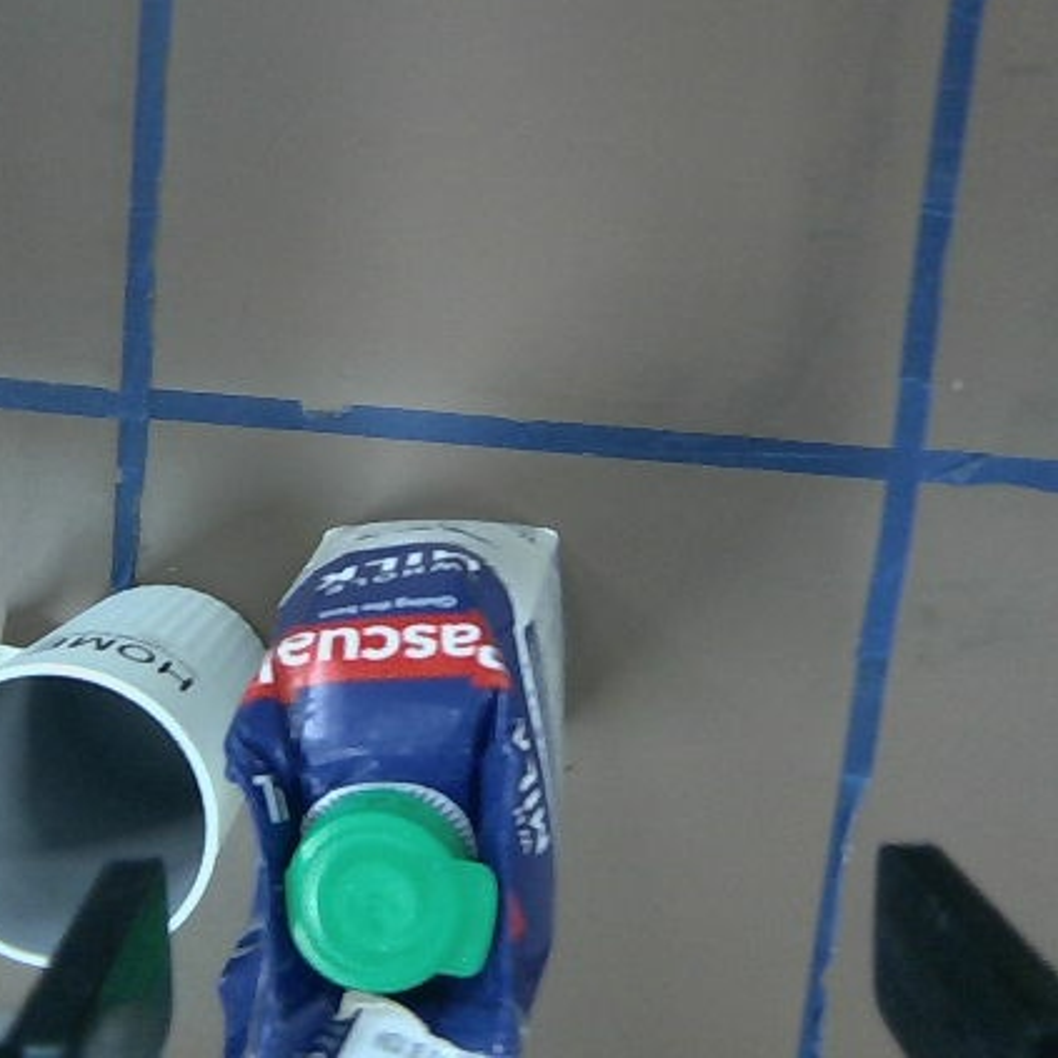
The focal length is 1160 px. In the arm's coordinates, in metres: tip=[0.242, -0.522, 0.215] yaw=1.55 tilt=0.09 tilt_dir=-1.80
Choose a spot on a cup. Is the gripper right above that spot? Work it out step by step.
Cup: at (63, 756)
Spot straight below the gripper: (519, 786)
Error right in the picture ≈ -0.151 m
Error up in the picture ≈ -0.053 m (as if seen from straight overhead; perspective puts the point's pixel above the landing spot)
Picture right, in the arm's axes = (cos(yaw), sin(yaw)) = (cos(1.55), sin(1.55)) = (0.021, 1.000)
Picture up, in the arm's axes = (-sin(yaw), cos(yaw)) = (-1.000, 0.021)
Move = error right × picture right + error up × picture up = -0.151 × (0.021, 1.000) + (-0.053) × (-1.000, 0.021) = (0.050, -0.152) m
Target = tip + move = (0.242, -0.522) + (0.050, -0.152) = (0.292, -0.674) m
Distance to move = √(0.050² + (-0.152)²) = 0.160 m
Lined up (within 0.02 m)? 0.160 ≥ 0.02, so no
